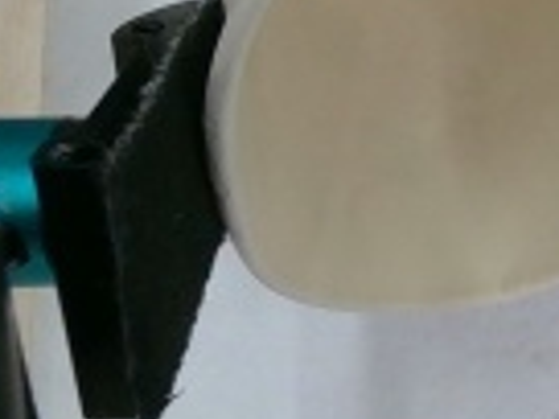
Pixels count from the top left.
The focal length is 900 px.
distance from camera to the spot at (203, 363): 8.4 inches
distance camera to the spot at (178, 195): 3.3 inches
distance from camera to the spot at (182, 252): 3.4 inches
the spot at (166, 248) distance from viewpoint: 3.2 inches
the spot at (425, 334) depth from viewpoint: 8.4 inches
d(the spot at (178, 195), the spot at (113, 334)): 0.5 inches
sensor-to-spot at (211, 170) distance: 3.5 inches
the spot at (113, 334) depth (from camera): 3.0 inches
